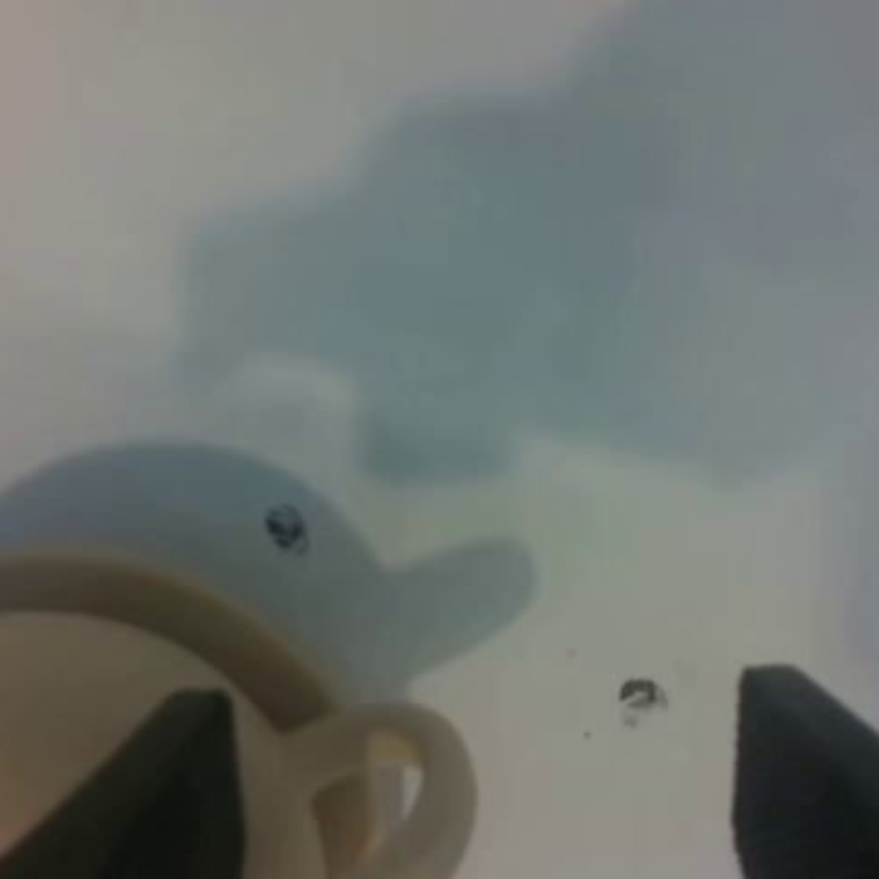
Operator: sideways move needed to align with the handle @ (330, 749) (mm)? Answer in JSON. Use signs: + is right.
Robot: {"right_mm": -21}
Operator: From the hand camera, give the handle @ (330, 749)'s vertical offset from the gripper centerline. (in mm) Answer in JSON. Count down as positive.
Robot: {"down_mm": 39}
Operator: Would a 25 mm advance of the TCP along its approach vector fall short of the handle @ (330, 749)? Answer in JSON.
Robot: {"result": true}
